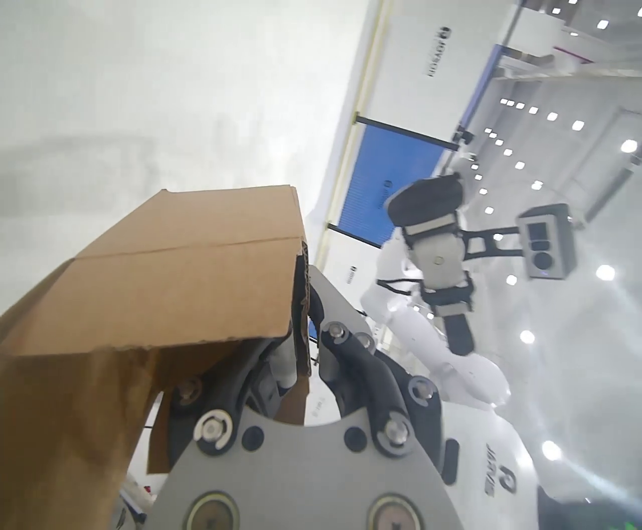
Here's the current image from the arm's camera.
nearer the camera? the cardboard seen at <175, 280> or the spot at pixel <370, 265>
The cardboard seen at <175, 280> is nearer.
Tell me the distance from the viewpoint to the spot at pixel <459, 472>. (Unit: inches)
The spot at pixel <459, 472> sits about 12.7 in away.
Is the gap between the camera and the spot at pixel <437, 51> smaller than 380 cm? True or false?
true
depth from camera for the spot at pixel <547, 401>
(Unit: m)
That's 3.513 m.
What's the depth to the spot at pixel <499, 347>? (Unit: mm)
Estimated at 4532 mm.
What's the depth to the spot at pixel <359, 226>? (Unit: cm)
357.0 cm or so.
